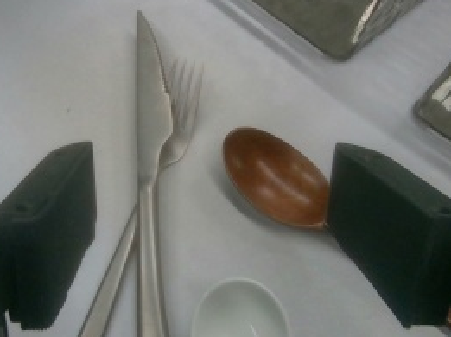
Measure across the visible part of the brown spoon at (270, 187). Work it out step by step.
Physical size ≈ 3.8 cm
Endpoints: (257, 209), (294, 149)
Apparent size = √((294 - 257)² + (209 - 149)²) = 70 px
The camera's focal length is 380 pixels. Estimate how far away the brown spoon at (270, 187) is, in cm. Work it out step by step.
Distance = focal length · physical size / apparent size = 380 · 3.8 / 70 = 20.6 cm
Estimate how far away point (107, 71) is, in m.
0.252
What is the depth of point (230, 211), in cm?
20.2
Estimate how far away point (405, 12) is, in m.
0.266
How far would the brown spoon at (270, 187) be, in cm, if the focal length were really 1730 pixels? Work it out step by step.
Distance = focal length · physical size / apparent size = 1730 · 3.8 / 70 = 93.9 cm
